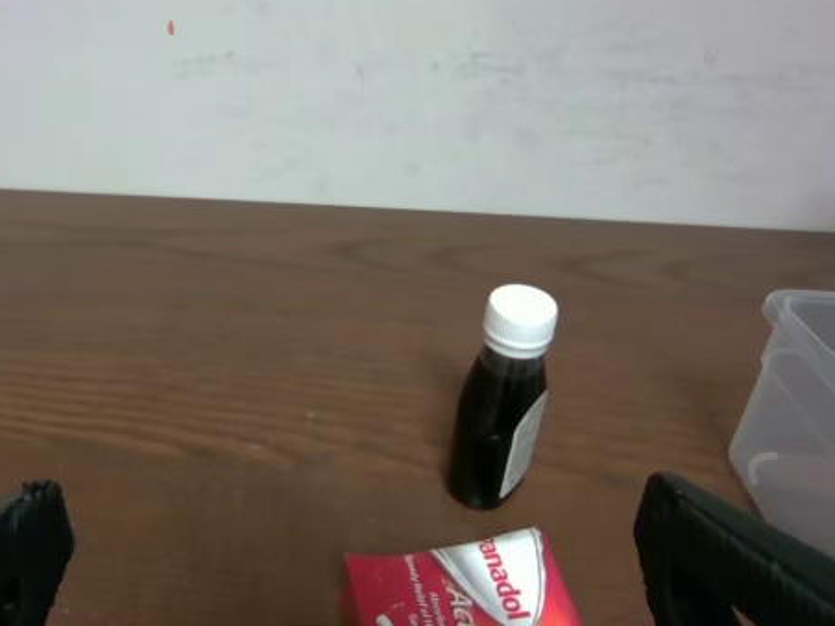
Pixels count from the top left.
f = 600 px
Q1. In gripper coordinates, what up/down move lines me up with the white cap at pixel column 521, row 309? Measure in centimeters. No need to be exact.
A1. For the arm to point straight at the white cap at pixel column 521, row 309, its up/down shift in the gripper's own frame is 5 cm down.

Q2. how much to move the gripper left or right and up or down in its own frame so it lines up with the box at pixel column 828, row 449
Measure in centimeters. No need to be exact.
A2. The in-plane displacement from the gripper axis to the box at pixel column 828, row 449 amounts to 20 cm right and 9 cm down.

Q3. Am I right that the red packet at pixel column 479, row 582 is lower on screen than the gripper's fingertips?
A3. Yes.

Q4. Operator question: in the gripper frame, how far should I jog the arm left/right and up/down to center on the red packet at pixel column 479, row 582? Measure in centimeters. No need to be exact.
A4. The sideways and vertical offset from the gripper's axis to the red packet at pixel column 479, row 582 is 5 cm right and 13 cm down.

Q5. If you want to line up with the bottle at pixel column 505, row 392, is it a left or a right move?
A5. Confirmed: right.

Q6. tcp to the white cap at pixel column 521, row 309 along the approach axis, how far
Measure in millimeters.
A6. I'd say 157 mm.

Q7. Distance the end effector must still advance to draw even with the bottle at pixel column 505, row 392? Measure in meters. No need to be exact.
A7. Close to 0.15 m.

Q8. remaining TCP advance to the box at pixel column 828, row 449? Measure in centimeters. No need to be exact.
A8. Roughly 12 cm ahead of the tips.

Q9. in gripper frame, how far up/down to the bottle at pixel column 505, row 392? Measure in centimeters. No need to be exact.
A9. The TCP, moving up or down in the gripper's own frame to center on the bottle at pixel column 505, row 392, needs to go 8 cm down.

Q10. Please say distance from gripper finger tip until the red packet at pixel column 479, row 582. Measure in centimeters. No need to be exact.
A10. The fingertips are 16 cm from the red packet at pixel column 479, row 582.

